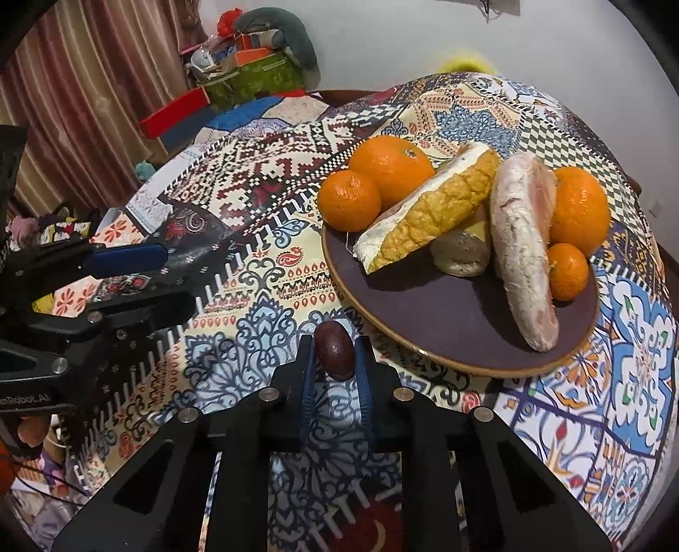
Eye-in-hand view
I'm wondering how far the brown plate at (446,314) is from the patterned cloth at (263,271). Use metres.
0.113 metres

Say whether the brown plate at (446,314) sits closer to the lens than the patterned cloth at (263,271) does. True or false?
True

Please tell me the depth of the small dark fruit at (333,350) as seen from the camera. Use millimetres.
115 millimetres

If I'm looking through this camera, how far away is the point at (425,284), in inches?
5.6 inches

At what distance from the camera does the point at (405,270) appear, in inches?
5.8 inches

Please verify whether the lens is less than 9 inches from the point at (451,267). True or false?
True

